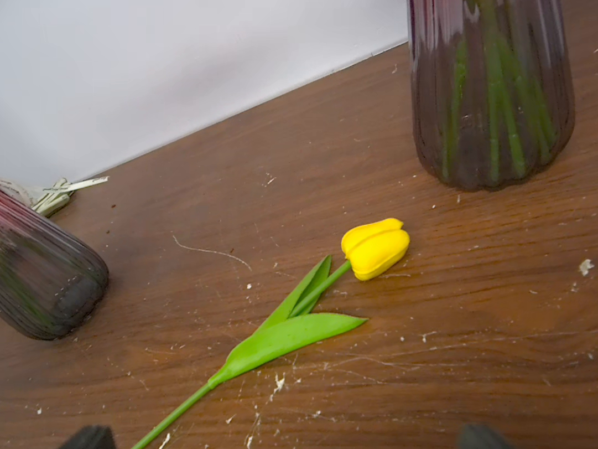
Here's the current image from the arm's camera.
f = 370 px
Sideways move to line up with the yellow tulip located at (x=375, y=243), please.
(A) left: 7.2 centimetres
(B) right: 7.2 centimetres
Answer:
(B) right: 7.2 centimetres
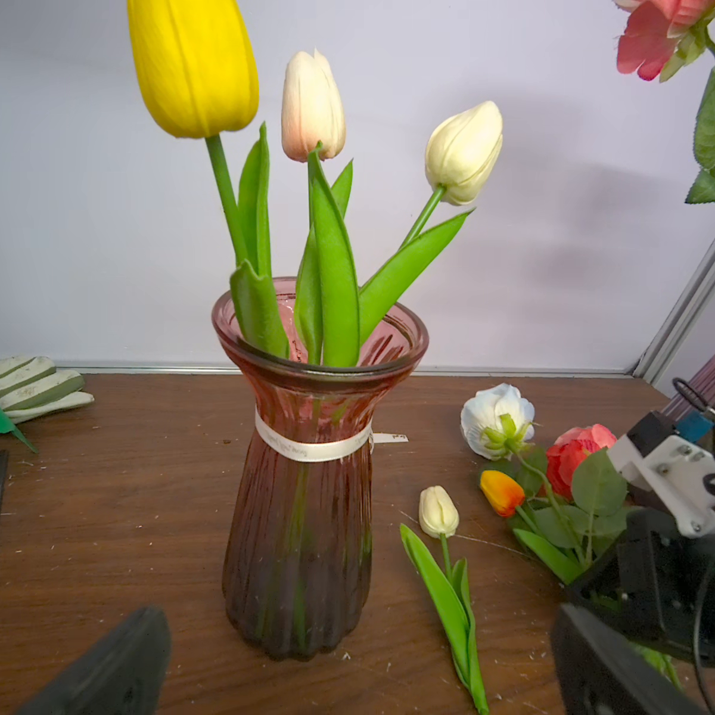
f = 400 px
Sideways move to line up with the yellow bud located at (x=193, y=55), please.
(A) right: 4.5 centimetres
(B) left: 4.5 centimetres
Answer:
(B) left: 4.5 centimetres
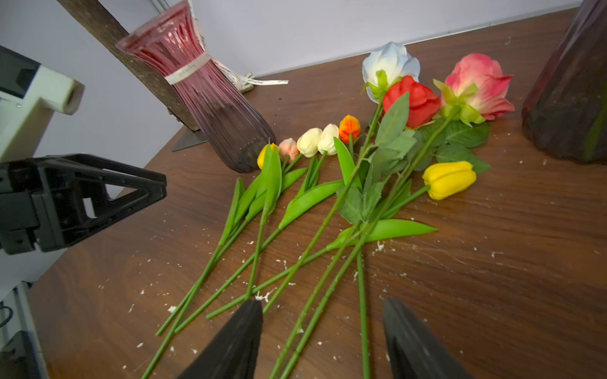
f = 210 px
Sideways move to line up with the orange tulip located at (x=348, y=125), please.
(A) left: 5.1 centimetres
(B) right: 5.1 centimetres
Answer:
(B) right: 5.1 centimetres
